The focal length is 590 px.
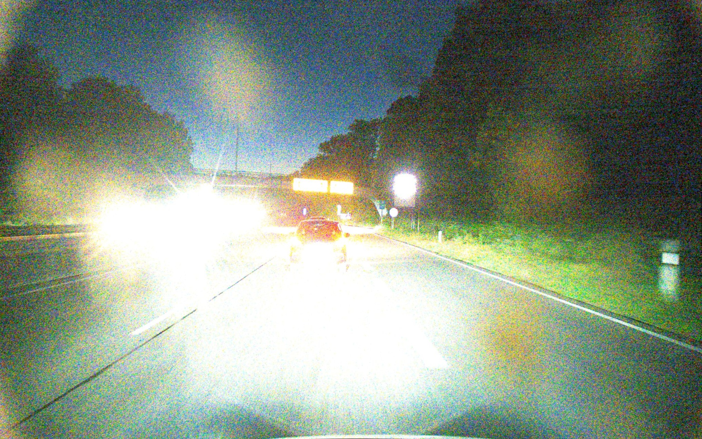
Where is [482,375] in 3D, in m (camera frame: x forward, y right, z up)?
(6.11, 1.30, -1.57)

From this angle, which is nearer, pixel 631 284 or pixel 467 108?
pixel 631 284

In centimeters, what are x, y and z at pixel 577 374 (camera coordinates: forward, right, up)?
(623, 233, -159)

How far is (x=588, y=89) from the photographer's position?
691 inches

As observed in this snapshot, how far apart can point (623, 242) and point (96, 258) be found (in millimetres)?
16797

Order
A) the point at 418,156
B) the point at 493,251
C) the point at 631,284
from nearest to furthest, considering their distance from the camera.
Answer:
the point at 631,284 → the point at 493,251 → the point at 418,156

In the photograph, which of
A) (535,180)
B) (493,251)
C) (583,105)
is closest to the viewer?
(583,105)

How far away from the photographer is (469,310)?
1047 cm

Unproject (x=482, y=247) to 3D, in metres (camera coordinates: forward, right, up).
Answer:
(22.89, 4.89, -1.17)

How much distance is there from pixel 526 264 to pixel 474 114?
1731cm

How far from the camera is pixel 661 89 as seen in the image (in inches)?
593

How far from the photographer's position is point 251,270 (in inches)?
709

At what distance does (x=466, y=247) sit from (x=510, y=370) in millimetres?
18354

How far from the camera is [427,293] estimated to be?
12831mm

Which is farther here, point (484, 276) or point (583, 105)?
point (583, 105)

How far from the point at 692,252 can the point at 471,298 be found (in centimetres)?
647

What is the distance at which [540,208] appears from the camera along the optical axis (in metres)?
23.2

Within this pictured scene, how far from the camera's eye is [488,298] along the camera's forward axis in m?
12.1

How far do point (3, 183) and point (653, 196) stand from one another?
47.6 meters

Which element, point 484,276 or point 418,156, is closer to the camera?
point 484,276

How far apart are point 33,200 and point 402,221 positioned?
34271 mm

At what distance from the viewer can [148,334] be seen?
26.5 ft

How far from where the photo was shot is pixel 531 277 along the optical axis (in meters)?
16.3
